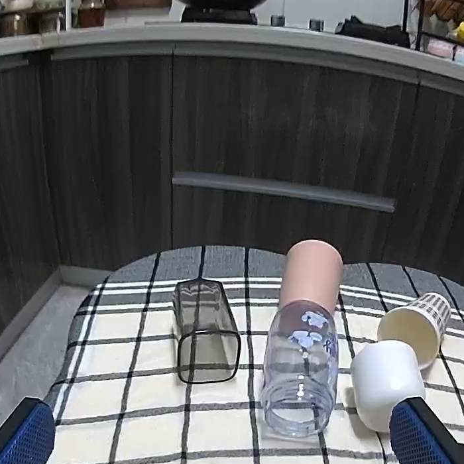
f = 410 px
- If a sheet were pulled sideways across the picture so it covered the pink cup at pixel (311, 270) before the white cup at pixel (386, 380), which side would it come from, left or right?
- left
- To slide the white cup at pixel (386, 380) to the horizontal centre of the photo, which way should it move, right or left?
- left
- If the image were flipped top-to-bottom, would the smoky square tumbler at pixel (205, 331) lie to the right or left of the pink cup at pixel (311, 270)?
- left
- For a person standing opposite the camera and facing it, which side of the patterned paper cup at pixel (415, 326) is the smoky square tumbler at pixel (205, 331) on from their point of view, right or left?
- right
